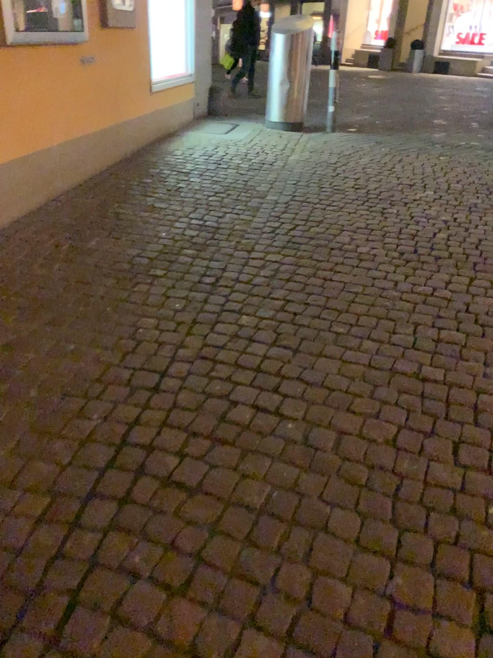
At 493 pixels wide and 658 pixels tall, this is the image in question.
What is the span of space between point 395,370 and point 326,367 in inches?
11.1

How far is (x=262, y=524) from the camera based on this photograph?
154 centimetres

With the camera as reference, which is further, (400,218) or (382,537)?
(400,218)

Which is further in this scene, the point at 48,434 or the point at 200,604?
the point at 48,434

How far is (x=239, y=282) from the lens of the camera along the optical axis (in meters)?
2.96

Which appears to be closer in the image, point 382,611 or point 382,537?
point 382,611

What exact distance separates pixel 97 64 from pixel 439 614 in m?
4.43

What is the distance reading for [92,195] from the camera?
4.10 m

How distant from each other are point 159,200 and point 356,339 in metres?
2.28

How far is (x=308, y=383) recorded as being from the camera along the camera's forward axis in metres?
2.14

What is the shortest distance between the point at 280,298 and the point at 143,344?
30.8 inches

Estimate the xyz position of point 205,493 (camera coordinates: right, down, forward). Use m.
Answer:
(-0.12, 0.52, 1.65)

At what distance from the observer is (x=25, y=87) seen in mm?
3475

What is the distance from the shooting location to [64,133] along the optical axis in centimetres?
399

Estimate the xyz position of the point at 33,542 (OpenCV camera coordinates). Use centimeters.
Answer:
(-58, 60, 149)

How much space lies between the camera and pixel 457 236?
142 inches

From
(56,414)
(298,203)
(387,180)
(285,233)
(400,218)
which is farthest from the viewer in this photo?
(387,180)

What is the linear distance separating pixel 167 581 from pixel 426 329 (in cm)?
165

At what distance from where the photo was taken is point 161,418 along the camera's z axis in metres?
1.96

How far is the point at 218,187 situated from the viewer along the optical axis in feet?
14.8

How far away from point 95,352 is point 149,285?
674mm

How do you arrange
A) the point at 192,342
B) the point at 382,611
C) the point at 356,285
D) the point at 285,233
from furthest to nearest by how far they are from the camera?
1. the point at 285,233
2. the point at 356,285
3. the point at 192,342
4. the point at 382,611

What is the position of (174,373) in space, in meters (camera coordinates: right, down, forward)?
(-0.29, 0.21, 2.21)
